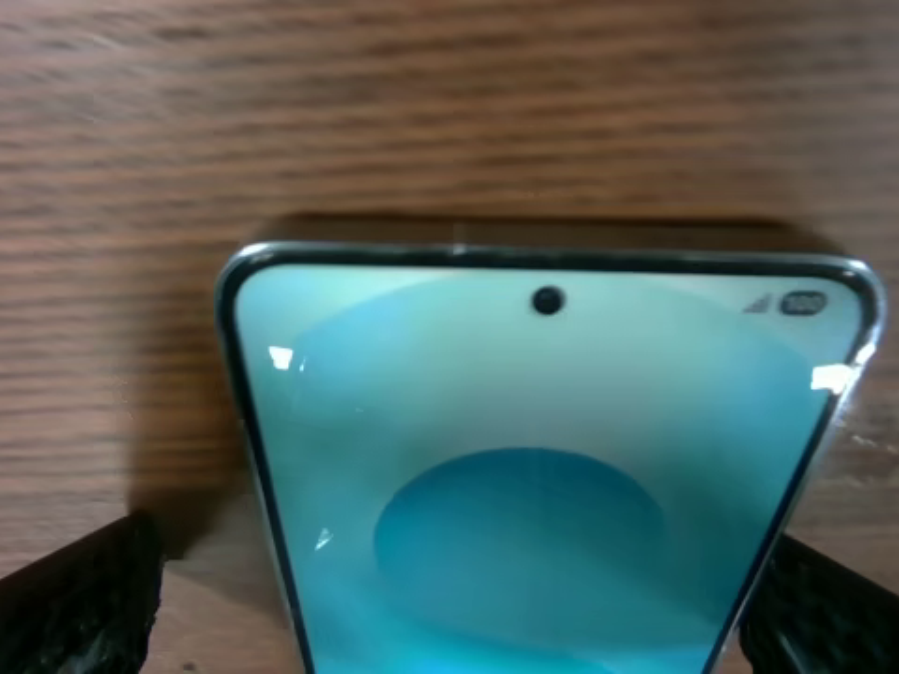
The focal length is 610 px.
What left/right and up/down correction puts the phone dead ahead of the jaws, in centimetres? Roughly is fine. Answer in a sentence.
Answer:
To center the phone on the tool axis, the gripper moves 1cm to the right and 3cm up.
